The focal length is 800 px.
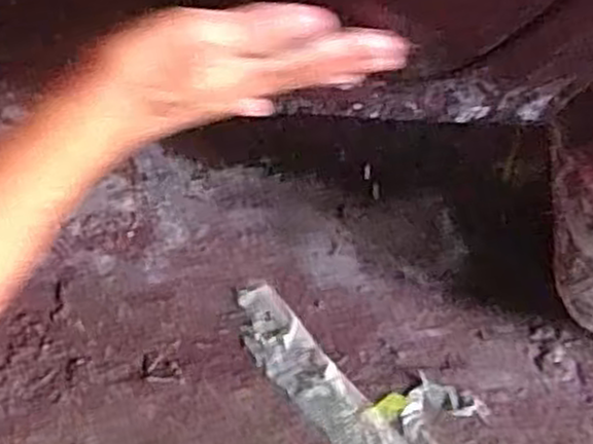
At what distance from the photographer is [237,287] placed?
0.81m

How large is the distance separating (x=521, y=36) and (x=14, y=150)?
0.29m

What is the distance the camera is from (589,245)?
634 millimetres

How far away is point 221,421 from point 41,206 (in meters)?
0.40

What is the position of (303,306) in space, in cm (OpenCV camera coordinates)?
(0.6, 8.5, 80.4)

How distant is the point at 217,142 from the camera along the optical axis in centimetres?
90.6

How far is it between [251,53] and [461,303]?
46.5 cm

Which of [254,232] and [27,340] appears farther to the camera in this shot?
[254,232]

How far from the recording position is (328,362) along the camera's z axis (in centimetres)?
76.3

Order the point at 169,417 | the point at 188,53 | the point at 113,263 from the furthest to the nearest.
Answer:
1. the point at 113,263
2. the point at 169,417
3. the point at 188,53

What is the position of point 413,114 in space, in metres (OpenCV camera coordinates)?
(0.080, -0.074, 0.555)

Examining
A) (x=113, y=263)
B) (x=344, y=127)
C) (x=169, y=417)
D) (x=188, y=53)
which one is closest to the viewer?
(x=188, y=53)

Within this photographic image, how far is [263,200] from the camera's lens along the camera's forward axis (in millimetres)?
874

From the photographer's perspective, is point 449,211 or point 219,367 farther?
point 449,211

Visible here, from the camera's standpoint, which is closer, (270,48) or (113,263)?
(270,48)

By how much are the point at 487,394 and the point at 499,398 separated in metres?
0.01

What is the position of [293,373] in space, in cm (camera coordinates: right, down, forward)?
(-0.3, 14.3, 75.3)

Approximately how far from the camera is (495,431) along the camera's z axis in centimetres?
72.6

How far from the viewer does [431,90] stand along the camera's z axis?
0.53 metres

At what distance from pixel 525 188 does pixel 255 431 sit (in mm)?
384

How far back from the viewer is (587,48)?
46.6cm

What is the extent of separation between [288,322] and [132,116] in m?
0.43

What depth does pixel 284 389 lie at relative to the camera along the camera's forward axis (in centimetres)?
74.3
